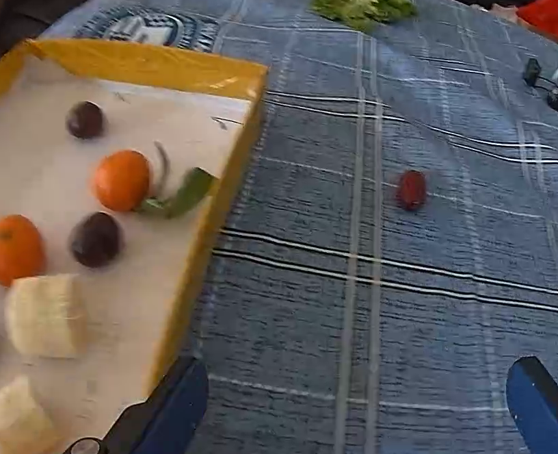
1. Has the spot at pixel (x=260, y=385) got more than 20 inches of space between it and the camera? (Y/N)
N
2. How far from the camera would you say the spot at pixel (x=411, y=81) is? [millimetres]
I'd say 381 millimetres.
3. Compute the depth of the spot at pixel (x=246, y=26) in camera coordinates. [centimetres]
Roughly 43.6 centimetres.
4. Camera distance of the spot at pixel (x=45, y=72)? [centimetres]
Roughly 31.4 centimetres from the viewpoint.
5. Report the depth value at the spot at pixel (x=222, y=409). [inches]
It's roughly 7.0 inches from the lens.
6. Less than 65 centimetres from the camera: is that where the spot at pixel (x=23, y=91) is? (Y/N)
Y
